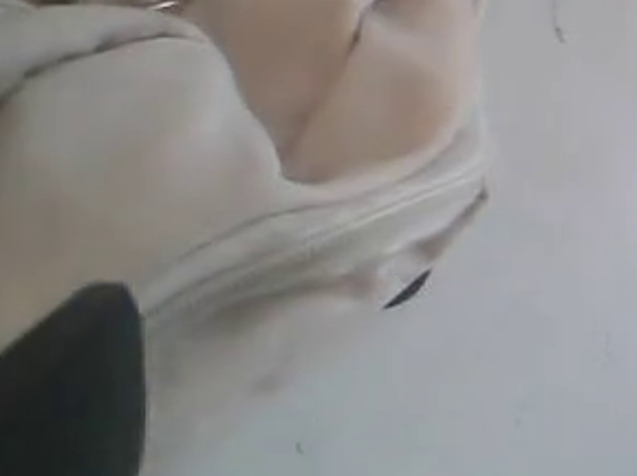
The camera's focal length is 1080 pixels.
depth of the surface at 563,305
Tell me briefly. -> Maybe 362 millimeters.
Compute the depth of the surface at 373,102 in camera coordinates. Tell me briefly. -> It's about 287 millimeters away.
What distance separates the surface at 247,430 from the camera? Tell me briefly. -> Roughly 274 millimeters.
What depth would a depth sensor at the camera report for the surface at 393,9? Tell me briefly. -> I'd say 298 millimeters.
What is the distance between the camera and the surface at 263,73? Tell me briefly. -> Depth: 288 millimeters.
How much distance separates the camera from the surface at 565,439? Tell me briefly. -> Approximately 350 millimeters.
